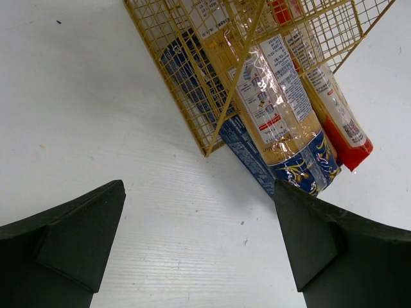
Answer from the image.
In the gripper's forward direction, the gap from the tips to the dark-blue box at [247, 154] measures 12 centimeters.
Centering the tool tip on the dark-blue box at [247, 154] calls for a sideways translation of 6 centimeters right.
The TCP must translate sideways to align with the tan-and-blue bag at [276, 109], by 7 centimeters right.
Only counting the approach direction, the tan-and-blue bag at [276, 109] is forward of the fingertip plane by 10 centimeters.
